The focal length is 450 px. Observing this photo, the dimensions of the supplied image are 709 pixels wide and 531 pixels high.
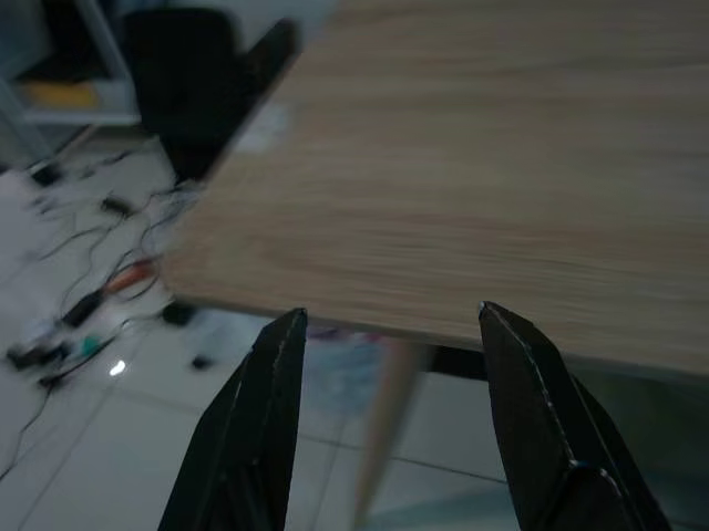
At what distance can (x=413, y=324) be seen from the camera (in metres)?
0.170

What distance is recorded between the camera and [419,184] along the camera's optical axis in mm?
229

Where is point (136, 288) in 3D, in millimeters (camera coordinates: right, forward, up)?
(-543, 1100, -58)

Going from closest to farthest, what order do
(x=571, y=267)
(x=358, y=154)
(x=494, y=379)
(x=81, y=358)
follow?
(x=494, y=379) < (x=571, y=267) < (x=358, y=154) < (x=81, y=358)

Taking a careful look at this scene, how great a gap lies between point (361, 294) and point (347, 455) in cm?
69.8

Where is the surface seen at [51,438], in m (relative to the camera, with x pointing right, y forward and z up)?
(-0.599, 0.875, -0.341)

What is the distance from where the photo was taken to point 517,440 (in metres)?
0.083

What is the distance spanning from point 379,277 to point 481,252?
0.145 ft

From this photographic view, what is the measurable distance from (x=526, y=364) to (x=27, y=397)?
1147 mm

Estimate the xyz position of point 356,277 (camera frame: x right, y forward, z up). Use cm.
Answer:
(-0.1, 19.0, -0.5)

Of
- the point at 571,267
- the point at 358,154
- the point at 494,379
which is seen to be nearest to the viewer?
the point at 494,379

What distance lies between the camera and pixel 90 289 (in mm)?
1115

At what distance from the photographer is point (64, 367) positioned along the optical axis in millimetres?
973

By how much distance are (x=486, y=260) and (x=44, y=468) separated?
0.993m

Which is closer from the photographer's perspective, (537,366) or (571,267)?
(537,366)

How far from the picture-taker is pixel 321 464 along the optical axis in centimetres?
79.4

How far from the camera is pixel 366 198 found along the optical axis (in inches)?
8.91

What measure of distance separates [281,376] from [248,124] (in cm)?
24.4

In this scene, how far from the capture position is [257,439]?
7.0 centimetres

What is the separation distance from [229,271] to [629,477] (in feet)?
0.564

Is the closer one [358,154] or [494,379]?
[494,379]

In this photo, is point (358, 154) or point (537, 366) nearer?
point (537, 366)

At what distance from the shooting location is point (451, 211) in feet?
0.691
